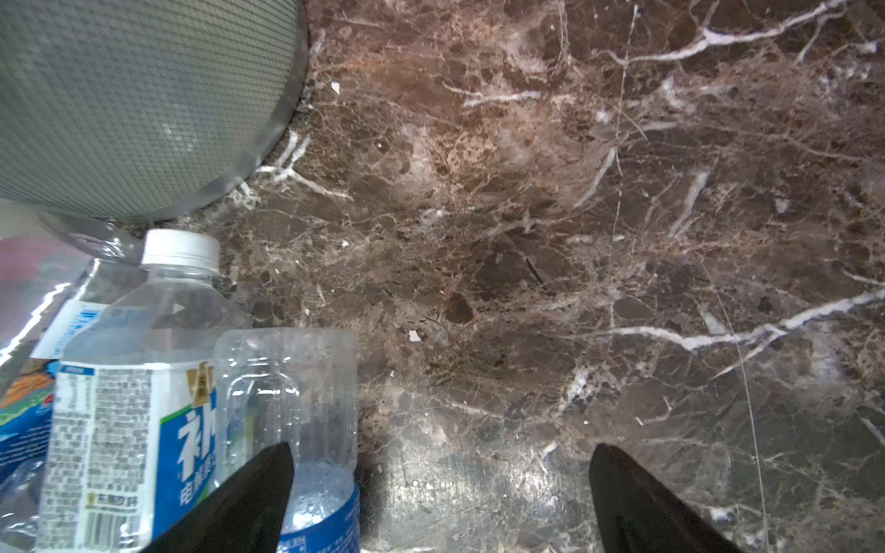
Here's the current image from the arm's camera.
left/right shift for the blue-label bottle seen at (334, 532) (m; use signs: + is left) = +0.04
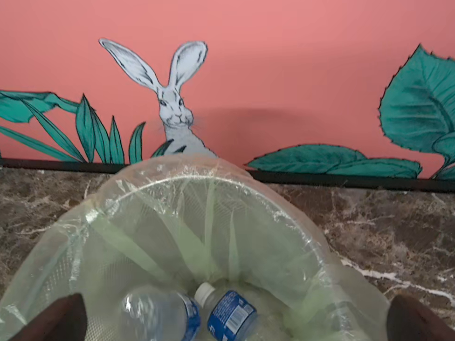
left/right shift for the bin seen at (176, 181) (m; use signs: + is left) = +0.05
